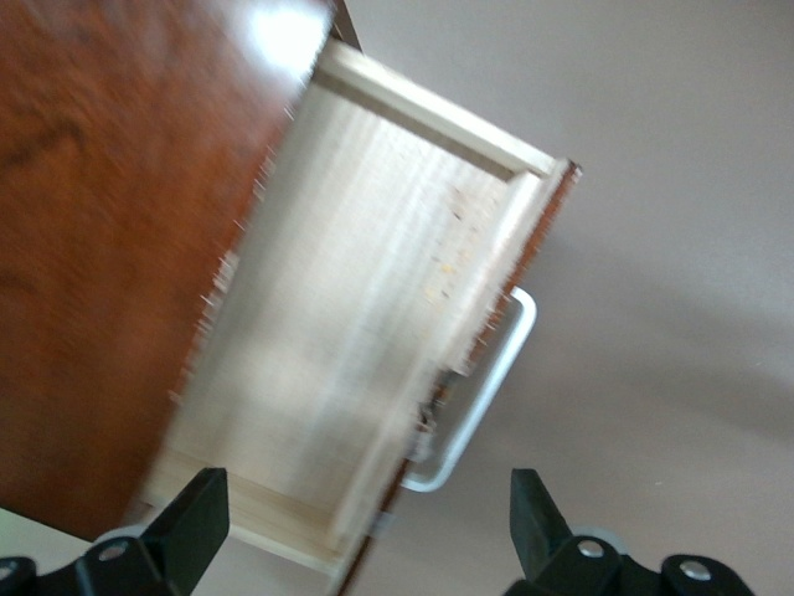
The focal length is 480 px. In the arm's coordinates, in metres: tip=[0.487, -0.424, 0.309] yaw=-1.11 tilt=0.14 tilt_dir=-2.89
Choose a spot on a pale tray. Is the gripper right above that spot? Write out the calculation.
Pale tray: at (346, 359)
Going straight down, the gripper lands at: (394, 326)
Error right in the picture ≈ -0.037 m
Error up in the picture ≈ -0.025 m
Picture right, in the arm's axes = (cos(yaw), sin(yaw)) = (cos(-1.11), sin(-1.11)) = (0.445, -0.896)
Picture up, in the arm's axes = (-sin(yaw), cos(yaw)) = (0.896, 0.445)
Move = error right × picture right + error up × picture up = -0.037 × (0.445, -0.896) + (-0.025) × (0.896, 0.445) = (-0.039, 0.022) m
Target = tip + move = (0.487, -0.424) + (-0.039, 0.022) = (0.448, -0.402) m
Distance to move = √((-0.039)² + 0.022²) = 0.045 m
Lined up (within 0.02 m)? 0.045 ≥ 0.02, so no
